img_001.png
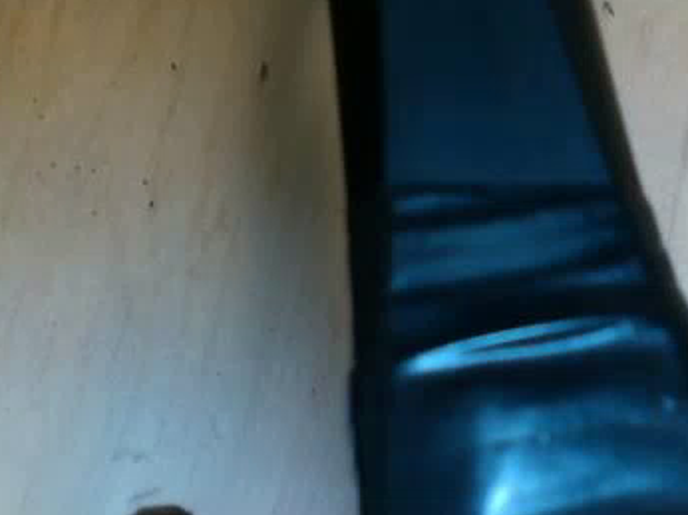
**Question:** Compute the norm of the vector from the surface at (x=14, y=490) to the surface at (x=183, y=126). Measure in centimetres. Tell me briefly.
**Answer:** Roughly 9.3 cm in a straight line.

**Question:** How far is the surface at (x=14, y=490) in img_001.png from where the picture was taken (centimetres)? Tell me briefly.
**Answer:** Around 26.7 cm.

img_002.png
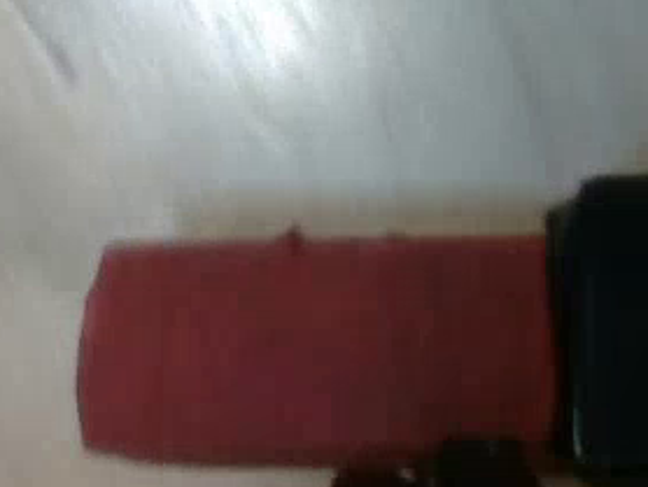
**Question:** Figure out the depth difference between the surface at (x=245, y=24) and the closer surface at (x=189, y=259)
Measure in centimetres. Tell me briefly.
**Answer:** 2.4 cm.

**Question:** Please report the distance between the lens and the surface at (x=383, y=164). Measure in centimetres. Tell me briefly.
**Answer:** It's 14.3 cm away.

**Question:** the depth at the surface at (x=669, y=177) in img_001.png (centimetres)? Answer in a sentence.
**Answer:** The camera is 27.4 cm from the surface at (x=669, y=177) in img_001.png.

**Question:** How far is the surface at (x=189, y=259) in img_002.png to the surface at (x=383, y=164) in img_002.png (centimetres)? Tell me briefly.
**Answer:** Best guess: 2.8 cm.

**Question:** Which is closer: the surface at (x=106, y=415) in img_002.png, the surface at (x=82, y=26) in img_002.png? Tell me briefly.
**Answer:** Closer: the surface at (x=106, y=415) in img_002.png

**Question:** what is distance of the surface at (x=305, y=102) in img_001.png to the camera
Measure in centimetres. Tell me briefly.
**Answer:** Estimated at 29.3 cm.

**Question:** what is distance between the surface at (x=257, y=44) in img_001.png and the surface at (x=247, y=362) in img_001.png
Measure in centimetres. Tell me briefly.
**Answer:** The distance is about 8.1 cm.

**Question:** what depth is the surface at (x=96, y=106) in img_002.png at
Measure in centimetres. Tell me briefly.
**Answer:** That's 15.4 cm.

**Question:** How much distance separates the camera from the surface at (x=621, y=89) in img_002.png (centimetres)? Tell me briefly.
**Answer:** 13.4 cm.

